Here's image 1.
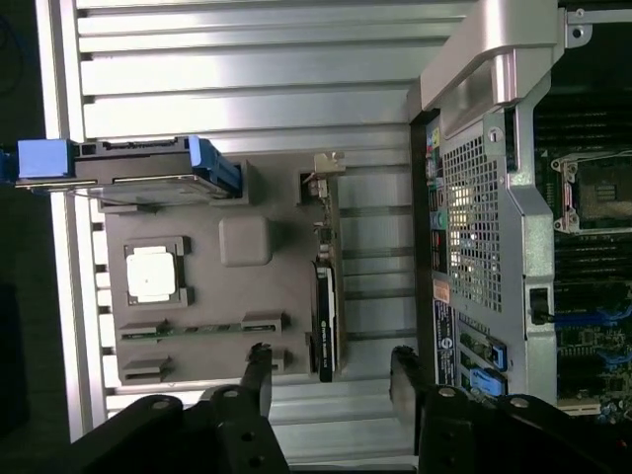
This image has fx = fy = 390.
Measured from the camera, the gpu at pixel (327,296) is 29.0 centimetres away.
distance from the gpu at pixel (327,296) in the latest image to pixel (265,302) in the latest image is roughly 9.6 centimetres
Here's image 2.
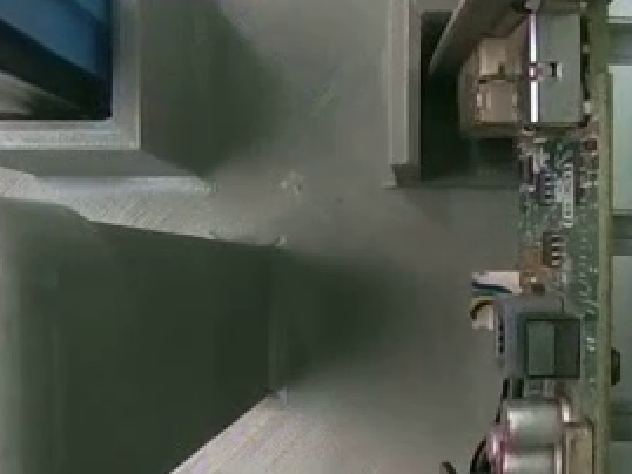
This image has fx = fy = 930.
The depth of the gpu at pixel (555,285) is 12.5 centimetres.
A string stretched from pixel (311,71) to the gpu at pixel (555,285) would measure 8.4 centimetres.
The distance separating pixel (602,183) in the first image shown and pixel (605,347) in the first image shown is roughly 15.4 centimetres.
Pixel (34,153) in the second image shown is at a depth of 16.3 centimetres.
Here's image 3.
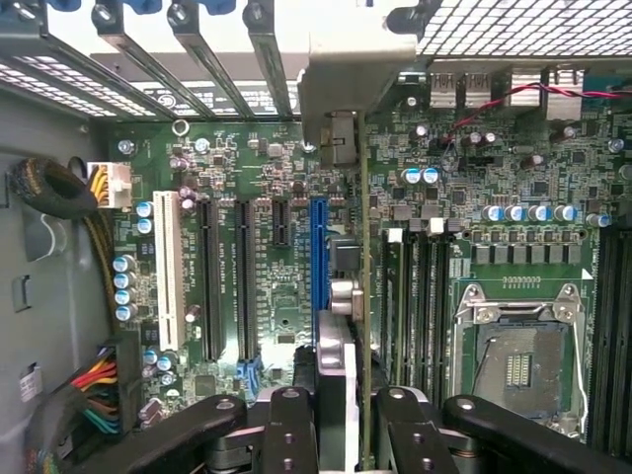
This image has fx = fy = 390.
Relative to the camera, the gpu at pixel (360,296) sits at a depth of 13.0 centimetres.
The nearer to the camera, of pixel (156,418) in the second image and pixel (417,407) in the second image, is pixel (156,418) in the second image.
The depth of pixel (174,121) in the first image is 36.4 centimetres.
